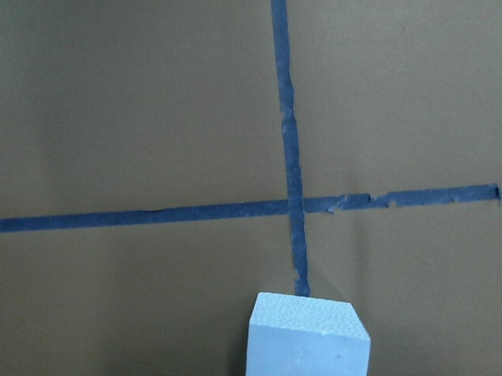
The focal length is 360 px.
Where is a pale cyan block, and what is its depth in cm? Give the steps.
Position in the image: (302, 336)
Edge pixels: (249, 334), (367, 334)
Span in the image = 367 - 249 = 118 px
Actual span: about 5.8 cm
Depth = focal length * actual span / span in the image = 360 * 5.8 / 118 = 17.7 cm
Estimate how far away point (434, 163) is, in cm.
22.9
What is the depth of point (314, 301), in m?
0.23
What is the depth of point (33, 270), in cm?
25.3
